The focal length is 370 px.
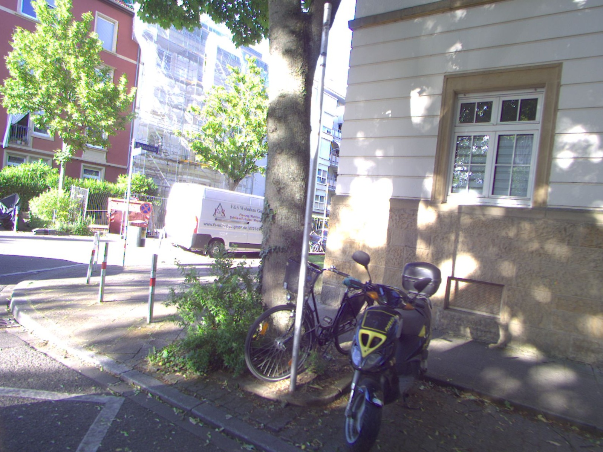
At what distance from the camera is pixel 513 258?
17.4ft

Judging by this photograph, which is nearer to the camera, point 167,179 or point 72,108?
point 72,108

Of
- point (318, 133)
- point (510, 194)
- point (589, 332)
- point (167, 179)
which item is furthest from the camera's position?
point (167, 179)

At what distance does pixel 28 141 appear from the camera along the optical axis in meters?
23.2

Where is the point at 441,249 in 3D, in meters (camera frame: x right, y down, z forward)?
(2.22, 0.36, 5.85)

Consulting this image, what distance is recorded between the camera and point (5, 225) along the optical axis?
1504 cm

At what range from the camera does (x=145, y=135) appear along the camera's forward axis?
93.2ft

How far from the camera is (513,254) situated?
5303 mm

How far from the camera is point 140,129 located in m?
28.1

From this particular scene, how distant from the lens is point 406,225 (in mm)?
6193

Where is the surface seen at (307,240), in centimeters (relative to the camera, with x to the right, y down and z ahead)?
(6, 14, 394)

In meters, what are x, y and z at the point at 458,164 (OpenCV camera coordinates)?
(2.56, -0.96, 6.06)

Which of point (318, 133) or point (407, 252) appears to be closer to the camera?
point (318, 133)

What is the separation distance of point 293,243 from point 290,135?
1116 millimetres

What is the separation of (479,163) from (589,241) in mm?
1862

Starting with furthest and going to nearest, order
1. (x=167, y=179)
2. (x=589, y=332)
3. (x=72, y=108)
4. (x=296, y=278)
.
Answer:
(x=167, y=179) > (x=72, y=108) > (x=589, y=332) > (x=296, y=278)

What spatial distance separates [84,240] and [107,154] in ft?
44.5

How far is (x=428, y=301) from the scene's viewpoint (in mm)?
3716

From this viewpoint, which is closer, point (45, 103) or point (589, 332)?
point (589, 332)

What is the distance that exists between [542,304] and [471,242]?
1.24 metres

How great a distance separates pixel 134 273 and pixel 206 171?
2431cm

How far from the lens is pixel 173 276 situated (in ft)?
28.0

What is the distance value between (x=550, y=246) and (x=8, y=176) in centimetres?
2328
